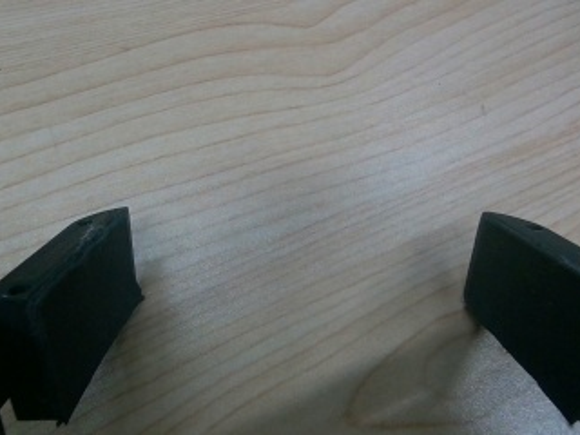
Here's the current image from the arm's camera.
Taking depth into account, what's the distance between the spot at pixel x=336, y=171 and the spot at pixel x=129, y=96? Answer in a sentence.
A string stretched from the spot at pixel x=336, y=171 to the spot at pixel x=129, y=96 would measure 7.2 centimeters.

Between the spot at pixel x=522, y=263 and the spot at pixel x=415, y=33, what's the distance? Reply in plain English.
Straight-line distance, the spot at pixel x=522, y=263 to the spot at pixel x=415, y=33: 10.5 centimeters.

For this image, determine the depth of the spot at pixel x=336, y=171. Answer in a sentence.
In this image, the depth of the spot at pixel x=336, y=171 is roughly 11.8 centimeters.

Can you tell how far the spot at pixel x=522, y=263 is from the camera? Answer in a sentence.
The spot at pixel x=522, y=263 lies at roughly 7.4 centimeters from the camera.

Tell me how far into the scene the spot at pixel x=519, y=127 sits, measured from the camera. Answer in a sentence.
Measured from the camera, the spot at pixel x=519, y=127 is 12.9 centimeters away.

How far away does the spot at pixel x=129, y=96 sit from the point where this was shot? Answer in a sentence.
The spot at pixel x=129, y=96 lies at roughly 12.6 centimeters from the camera.

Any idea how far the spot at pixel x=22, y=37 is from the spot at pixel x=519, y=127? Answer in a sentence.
The distance separating the spot at pixel x=22, y=37 and the spot at pixel x=519, y=127 is roughly 17.4 centimeters.

